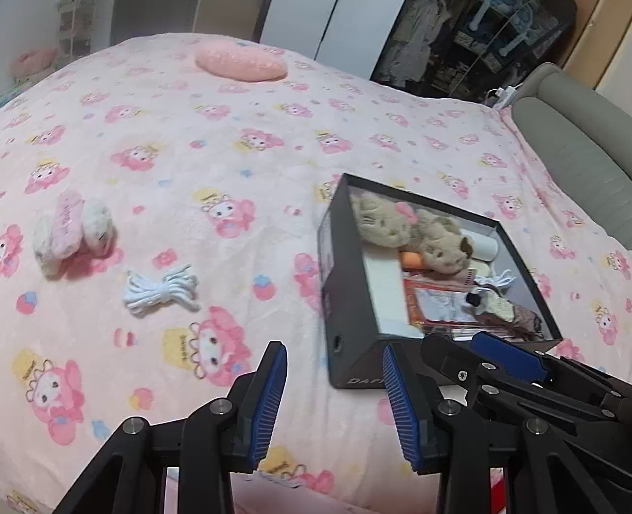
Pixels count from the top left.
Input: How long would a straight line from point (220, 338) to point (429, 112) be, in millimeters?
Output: 1094 millimeters
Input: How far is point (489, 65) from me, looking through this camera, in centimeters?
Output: 153.8 centimeters
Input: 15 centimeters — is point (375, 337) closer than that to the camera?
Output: No
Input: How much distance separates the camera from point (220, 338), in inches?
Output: 11.3 inches
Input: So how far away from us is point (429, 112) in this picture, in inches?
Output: 39.5 inches
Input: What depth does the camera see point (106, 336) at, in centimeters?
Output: 24.5 centimeters
